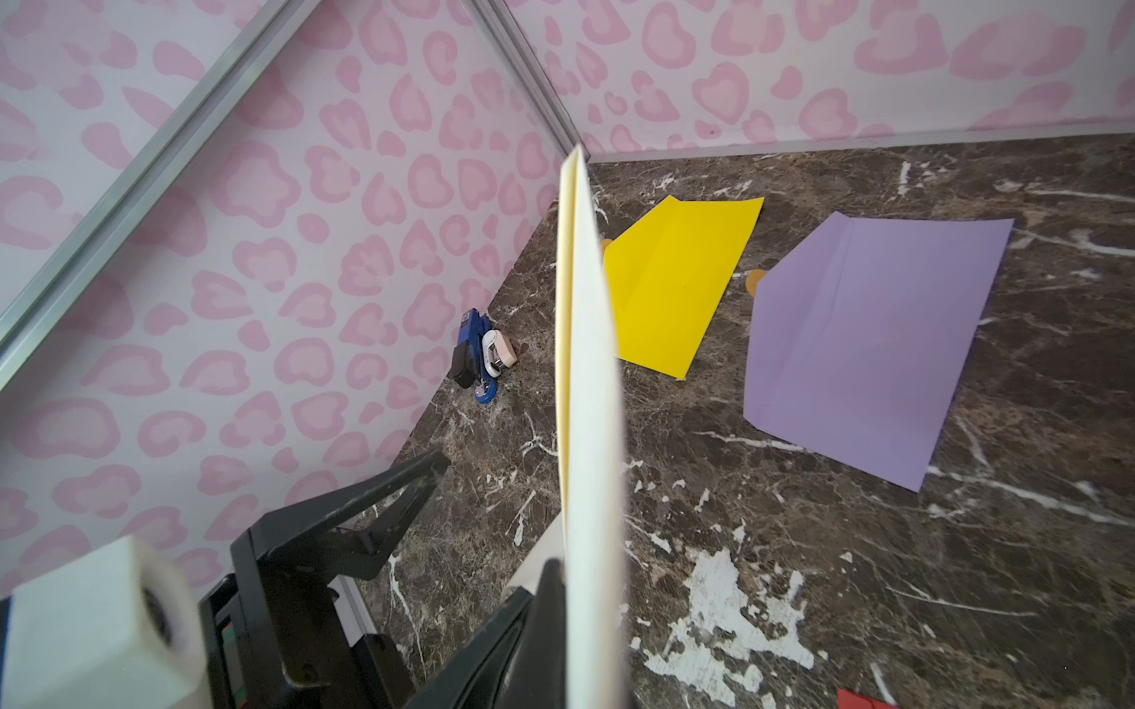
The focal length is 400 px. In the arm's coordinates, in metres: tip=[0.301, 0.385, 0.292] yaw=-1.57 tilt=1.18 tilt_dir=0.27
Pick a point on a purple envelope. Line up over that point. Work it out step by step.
Purple envelope: at (869, 303)
Spot straight below the gripper: (773, 645)
Gap right in the image ≈ 0.144 m
Gap up in the image ≈ 0.228 m
Image right, in the arm's axes = (cos(yaw), sin(yaw)) = (cos(-1.57), sin(-1.57)) = (0.001, -1.000)
Image up, in the arm's axes = (-sin(yaw), cos(yaw)) = (1.000, 0.001)
Move = gap right × image right + gap up × image up = 0.144 × (0.001, -1.000) + 0.228 × (1.000, 0.001) = (0.228, -0.144) m
Goal = tip + move = (0.301, 0.385) + (0.228, -0.144) = (0.529, 0.241) m
Distance to move = √(0.228² + (-0.144)²) = 0.270 m
Lined up before moving (within 0.02 m)? 0.270 ≥ 0.02, so no
